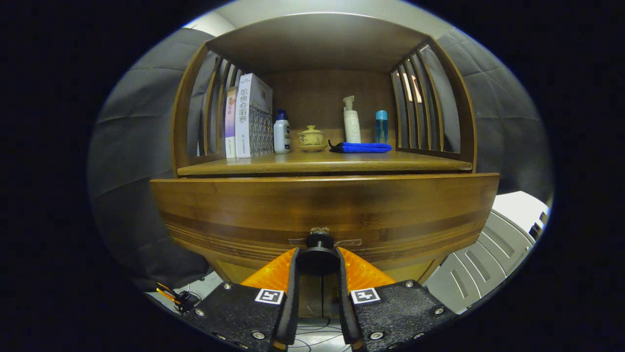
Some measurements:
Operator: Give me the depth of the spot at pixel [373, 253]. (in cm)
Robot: 15.6 cm
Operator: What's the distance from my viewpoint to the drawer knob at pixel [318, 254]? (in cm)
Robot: 11.6 cm
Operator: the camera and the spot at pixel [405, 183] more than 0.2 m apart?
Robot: no
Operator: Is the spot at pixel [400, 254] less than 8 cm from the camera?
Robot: no
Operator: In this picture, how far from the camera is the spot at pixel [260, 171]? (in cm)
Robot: 20.1 cm
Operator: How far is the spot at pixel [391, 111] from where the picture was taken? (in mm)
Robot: 467 mm
